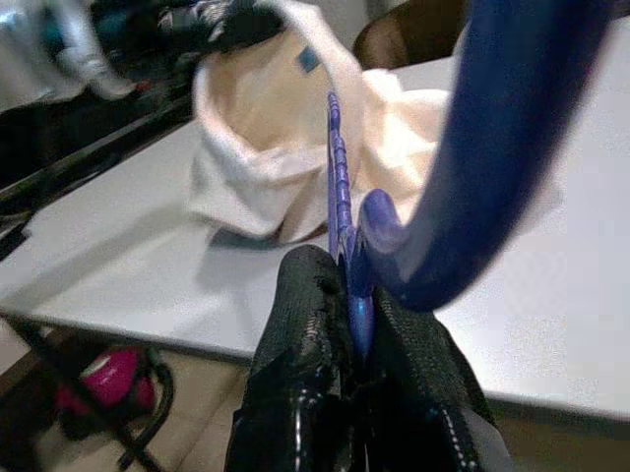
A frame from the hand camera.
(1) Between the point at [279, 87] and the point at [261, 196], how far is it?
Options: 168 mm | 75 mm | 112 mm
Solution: 75 mm
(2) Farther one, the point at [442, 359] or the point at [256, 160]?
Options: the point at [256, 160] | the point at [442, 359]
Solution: the point at [256, 160]
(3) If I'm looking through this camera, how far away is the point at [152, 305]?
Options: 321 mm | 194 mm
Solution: 321 mm
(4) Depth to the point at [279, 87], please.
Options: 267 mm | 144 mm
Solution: 267 mm
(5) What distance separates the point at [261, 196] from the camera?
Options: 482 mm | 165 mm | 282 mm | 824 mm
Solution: 282 mm
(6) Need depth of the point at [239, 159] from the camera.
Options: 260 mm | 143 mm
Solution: 260 mm
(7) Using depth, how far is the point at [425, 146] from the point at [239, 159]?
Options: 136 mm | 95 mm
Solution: 136 mm
